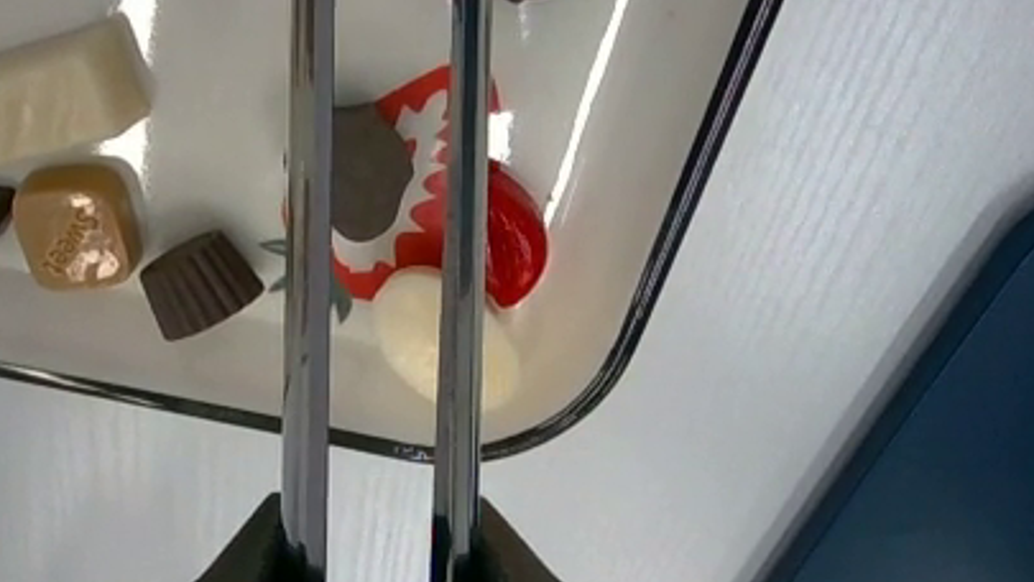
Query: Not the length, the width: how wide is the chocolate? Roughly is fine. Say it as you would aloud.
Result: Twenty-six millimetres
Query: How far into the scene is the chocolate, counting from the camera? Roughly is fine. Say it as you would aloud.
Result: Two hundred nineteen millimetres
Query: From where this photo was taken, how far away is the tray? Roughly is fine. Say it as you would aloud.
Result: Two hundred fourteen millimetres
